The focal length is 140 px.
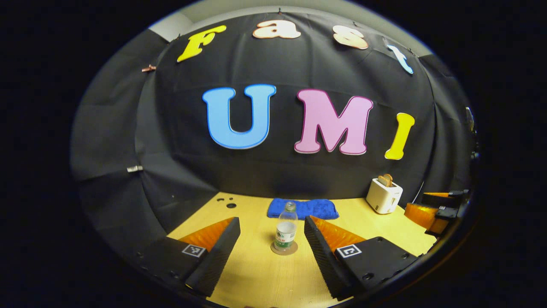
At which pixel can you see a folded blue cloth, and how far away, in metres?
[303, 208], 0.605 metres

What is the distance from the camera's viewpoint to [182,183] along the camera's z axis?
0.669m

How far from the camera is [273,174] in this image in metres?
0.647

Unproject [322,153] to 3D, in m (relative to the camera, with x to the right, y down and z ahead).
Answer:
(0.223, -0.016, 0.583)

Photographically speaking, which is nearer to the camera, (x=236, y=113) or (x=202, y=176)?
(x=236, y=113)

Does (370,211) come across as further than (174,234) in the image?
Yes

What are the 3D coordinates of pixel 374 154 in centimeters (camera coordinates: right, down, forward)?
(52.4, -1.3, 56.1)

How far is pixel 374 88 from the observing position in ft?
1.446

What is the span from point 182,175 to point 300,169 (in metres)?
0.659

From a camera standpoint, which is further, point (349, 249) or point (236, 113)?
point (236, 113)

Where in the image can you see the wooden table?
(257, 273)

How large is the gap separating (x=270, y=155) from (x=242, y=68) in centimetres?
47.1

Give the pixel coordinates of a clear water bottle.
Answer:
(286, 228)

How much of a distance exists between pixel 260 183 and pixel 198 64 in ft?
2.597

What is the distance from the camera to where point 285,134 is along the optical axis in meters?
0.566

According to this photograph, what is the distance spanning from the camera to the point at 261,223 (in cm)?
52.5

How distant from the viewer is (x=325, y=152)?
58.0 centimetres

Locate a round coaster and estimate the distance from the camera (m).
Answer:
(283,249), 0.356 m

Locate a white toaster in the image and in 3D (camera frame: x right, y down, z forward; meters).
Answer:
(384,195), at (0.553, 0.221, 0.484)

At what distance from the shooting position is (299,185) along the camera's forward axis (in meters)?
0.657

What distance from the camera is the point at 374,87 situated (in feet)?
1.437

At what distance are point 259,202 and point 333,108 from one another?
63.6 centimetres
